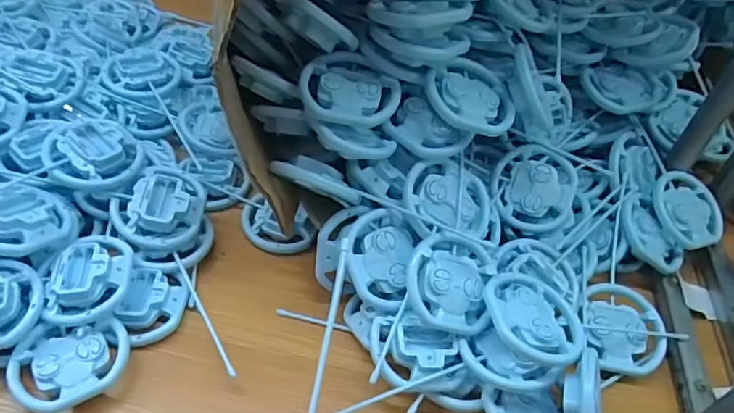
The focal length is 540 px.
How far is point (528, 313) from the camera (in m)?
0.511
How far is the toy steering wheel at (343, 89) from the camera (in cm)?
56.4
